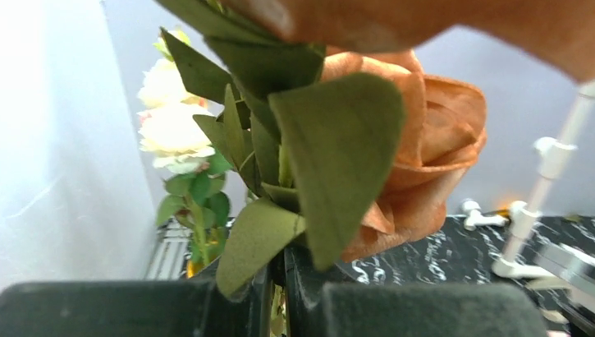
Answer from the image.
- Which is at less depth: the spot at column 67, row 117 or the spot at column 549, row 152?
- the spot at column 67, row 117
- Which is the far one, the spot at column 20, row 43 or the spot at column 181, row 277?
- the spot at column 181, row 277
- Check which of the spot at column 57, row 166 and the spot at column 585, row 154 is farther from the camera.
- the spot at column 585, row 154
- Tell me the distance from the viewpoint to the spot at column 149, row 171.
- approx. 82.3 centimetres
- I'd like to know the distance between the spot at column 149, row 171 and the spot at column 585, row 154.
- approx. 102.9 centimetres
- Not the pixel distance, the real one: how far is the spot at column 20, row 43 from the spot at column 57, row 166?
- approx. 16.4 centimetres
